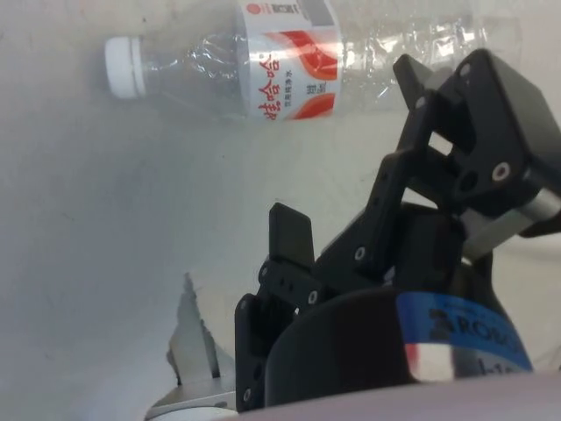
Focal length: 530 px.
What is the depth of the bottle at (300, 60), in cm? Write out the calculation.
True span ≈ 22.1 cm
Endpoints: (106, 60), (517, 60)
Span in pixels = 517 − 106 = 411 px
Distance = focal length × true span / span in pixels = 530 × 22.1 / 411 = 28.5 cm
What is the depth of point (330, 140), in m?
0.38
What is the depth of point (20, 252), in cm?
39.7
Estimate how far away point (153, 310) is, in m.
0.46
